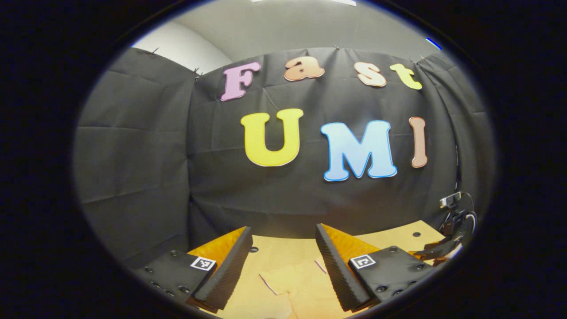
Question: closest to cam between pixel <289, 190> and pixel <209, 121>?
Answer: Pixel <289, 190> is nearer the lens.

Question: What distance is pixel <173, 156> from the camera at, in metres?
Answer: Roughly 0.844 m.

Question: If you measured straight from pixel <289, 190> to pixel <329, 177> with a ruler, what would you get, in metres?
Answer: Approximately 0.234 m.

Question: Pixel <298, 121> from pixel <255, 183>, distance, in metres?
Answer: Straight line: 0.493 m.

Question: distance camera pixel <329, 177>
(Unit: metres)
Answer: 0.722 m.

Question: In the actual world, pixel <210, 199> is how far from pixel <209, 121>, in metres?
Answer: Around 0.680 m, point to point.

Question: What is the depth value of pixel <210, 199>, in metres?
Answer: The depth is 0.891 m.

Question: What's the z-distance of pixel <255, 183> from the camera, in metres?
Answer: It's about 0.817 m away.

